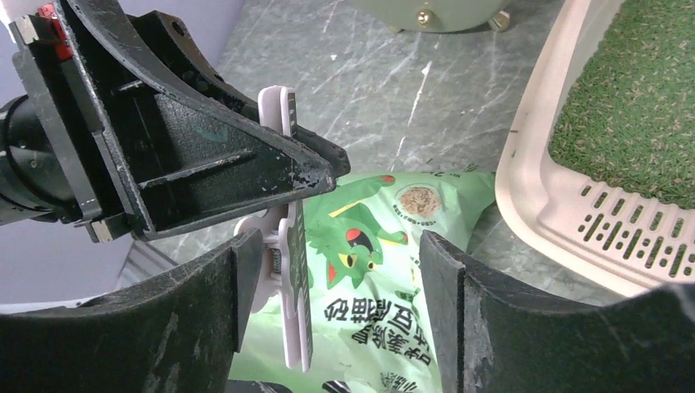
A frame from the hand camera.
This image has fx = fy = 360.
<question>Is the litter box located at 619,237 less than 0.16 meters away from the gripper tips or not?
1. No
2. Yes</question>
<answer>1.</answer>
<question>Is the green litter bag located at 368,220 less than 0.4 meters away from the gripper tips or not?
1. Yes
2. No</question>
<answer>1.</answer>
